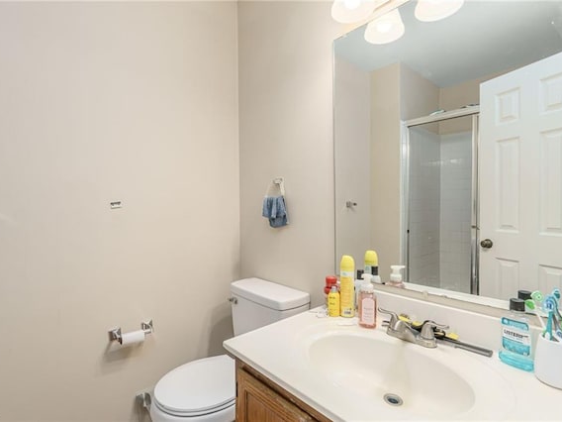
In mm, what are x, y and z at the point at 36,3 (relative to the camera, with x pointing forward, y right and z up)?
(1176, -1005, 850)

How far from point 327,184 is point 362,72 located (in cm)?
49

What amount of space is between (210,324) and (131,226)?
737 millimetres

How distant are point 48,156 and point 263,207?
97 centimetres

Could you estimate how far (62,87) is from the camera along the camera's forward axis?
4.06ft

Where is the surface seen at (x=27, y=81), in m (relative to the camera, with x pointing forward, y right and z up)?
(1.16, -1.03, 0.52)

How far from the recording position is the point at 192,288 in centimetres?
164

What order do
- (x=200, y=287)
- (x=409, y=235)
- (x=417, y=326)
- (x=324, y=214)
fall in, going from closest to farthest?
(x=417, y=326), (x=409, y=235), (x=324, y=214), (x=200, y=287)

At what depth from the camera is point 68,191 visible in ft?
4.12

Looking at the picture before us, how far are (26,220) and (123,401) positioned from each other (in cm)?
96

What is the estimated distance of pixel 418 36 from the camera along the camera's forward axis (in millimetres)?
1104

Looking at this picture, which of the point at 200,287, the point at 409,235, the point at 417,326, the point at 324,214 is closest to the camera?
the point at 417,326

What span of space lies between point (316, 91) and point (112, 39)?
39.0 inches

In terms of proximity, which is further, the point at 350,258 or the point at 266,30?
the point at 266,30

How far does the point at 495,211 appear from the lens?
3.05ft

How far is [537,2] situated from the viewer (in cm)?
88

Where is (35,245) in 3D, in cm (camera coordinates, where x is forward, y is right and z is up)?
(119, -102, -14)

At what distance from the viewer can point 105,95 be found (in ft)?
4.41

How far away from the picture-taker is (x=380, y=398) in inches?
34.0

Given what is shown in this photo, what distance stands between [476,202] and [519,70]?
1.30 feet

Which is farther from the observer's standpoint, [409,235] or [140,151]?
[140,151]

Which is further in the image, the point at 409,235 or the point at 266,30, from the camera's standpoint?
the point at 266,30

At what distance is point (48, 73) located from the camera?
121 cm
